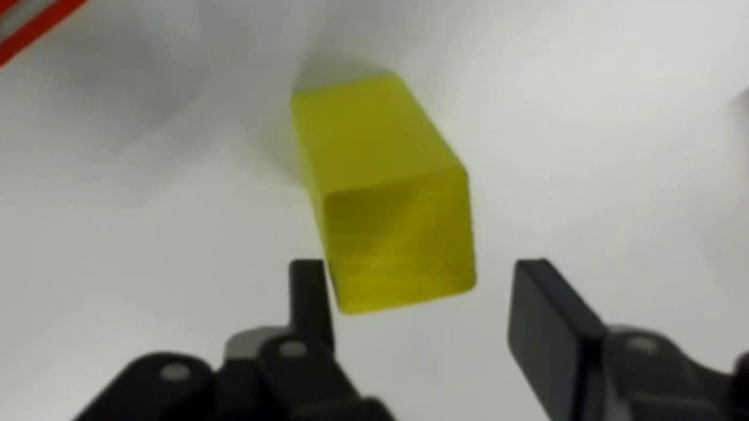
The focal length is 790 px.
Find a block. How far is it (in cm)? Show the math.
Location: (386, 180)
Edge pixels: (313, 207), (466, 173)
Apparent size = sqrt((466 - 313)^2 + (207 - 173)^2) = 157 px
True size: about 2.9 cm
Distance = focal length * true size / apparent size = 790 * 2.9 / 157 = 14.6 cm
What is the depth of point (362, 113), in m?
0.174
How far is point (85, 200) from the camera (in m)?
0.203
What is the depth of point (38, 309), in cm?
21.7
